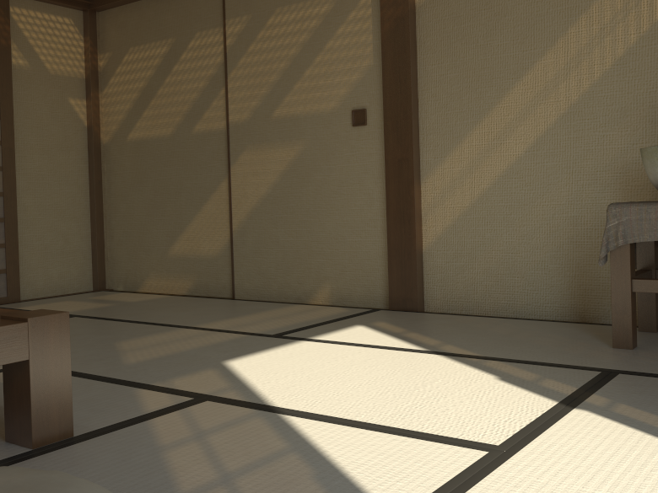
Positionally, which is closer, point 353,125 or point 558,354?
point 558,354

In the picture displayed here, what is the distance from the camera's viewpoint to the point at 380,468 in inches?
70.3

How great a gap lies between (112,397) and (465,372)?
4.07 feet

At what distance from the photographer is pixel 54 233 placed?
18.5ft

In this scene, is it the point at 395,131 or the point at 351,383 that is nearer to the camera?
the point at 351,383

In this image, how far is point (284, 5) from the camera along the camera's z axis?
4.77 metres

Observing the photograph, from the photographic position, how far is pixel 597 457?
6.03 ft

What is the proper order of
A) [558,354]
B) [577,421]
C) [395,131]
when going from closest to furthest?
[577,421] → [558,354] → [395,131]

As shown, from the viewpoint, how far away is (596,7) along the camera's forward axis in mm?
3677

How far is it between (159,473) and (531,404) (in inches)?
44.8

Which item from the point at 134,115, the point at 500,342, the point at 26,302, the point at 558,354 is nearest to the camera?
the point at 558,354

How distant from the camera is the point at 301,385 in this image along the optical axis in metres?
2.61

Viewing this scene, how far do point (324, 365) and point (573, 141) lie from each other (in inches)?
71.3

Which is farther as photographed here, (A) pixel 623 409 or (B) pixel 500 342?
(B) pixel 500 342

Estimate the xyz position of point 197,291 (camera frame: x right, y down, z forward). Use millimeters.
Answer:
(-951, 324, 5407)

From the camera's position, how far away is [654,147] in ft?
10.0

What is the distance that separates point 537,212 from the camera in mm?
3920

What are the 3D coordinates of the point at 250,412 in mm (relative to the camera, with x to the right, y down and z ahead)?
(-240, 504, 2288)

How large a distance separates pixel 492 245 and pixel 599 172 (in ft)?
2.21

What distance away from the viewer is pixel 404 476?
1.73 m

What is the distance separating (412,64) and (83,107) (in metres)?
2.91

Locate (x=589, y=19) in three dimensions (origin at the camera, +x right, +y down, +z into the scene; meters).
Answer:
(1.29, -1.12, 3.70)

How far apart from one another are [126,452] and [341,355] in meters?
1.30
